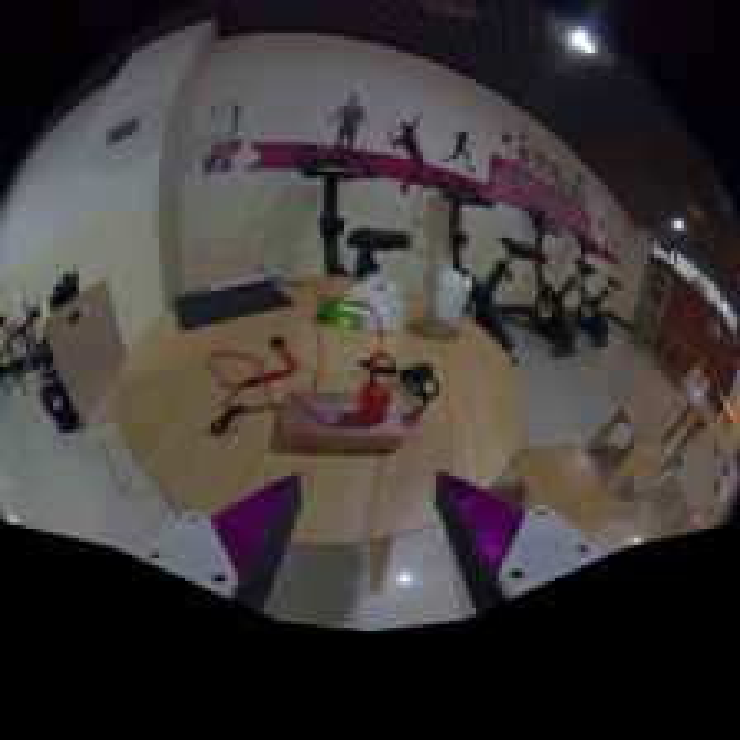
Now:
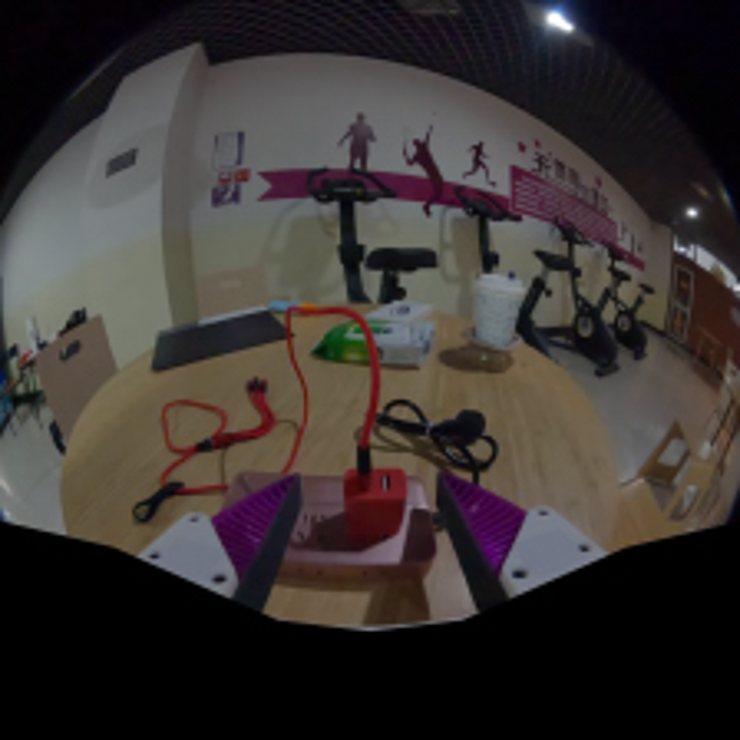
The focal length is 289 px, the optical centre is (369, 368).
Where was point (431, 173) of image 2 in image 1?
[413, 155]
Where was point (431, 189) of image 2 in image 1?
[411, 170]
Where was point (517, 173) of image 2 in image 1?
[497, 162]
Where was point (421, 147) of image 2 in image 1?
[407, 130]
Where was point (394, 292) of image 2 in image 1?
[369, 266]
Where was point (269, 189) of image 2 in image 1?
[258, 160]
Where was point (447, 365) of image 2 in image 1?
[411, 333]
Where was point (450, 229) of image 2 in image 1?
[425, 208]
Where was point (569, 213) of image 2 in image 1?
[544, 203]
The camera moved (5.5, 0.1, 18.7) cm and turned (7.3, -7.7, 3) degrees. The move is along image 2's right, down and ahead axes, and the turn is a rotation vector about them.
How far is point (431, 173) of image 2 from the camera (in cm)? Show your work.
In image 1: (413, 155)
Lens distortion: too large to triangulate
Depth ≈ 185.0 cm
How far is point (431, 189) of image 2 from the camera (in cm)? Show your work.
In image 1: (411, 170)
Lens distortion: too large to triangulate
Depth ≈ 191.6 cm
